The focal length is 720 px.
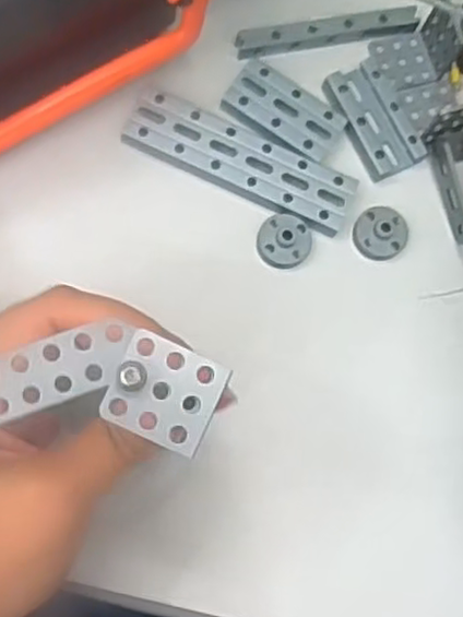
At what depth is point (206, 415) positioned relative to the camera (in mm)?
175

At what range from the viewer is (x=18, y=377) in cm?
17.0

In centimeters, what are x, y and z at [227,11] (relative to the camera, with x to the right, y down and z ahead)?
(-0.3, -12.3, 32.4)

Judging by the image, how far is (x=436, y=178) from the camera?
1.047 feet

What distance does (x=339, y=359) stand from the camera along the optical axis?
0.965 feet

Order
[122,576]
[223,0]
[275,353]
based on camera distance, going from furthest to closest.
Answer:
[223,0]
[275,353]
[122,576]

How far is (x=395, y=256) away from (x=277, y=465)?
0.100 meters

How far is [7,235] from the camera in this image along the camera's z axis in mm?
287

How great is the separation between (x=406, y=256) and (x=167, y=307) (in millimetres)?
102

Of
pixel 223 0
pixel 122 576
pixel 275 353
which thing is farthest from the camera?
pixel 223 0

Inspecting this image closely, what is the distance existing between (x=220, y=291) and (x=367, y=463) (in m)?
0.090

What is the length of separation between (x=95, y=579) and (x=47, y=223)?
14.0 cm

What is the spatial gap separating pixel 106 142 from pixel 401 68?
13.3 cm

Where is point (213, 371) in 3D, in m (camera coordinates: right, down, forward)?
(-0.005, 0.016, 0.176)

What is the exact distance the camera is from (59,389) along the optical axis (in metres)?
0.172

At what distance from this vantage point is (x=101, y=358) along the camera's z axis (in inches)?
6.86

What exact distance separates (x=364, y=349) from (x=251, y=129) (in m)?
0.100

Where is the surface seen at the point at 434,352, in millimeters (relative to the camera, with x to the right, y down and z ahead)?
(81, 19, 301)

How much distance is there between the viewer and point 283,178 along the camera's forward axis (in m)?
0.304

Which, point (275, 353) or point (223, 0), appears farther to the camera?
point (223, 0)

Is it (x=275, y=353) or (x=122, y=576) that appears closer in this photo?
(x=122, y=576)

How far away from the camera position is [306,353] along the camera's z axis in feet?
0.962
